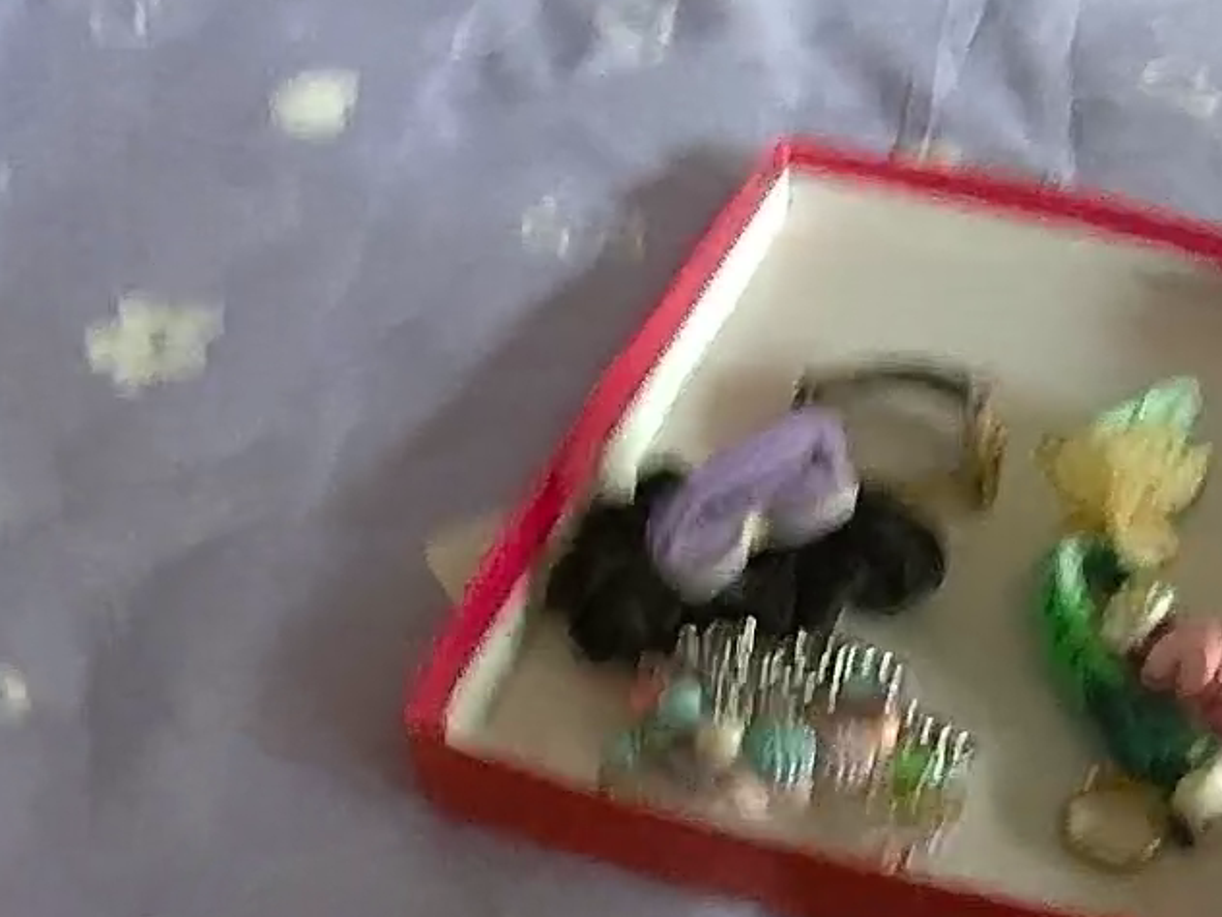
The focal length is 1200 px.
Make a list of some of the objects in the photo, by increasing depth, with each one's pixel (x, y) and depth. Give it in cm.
- beaded bracelet: [739, 722], 23.8 cm
- gold ring: [1114, 821], 23.9 cm
- green hair tie: [1143, 732], 24.4 cm
- black hair scrunchie: [613, 604], 26.2 cm
- purple hair tie: [793, 482], 26.7 cm

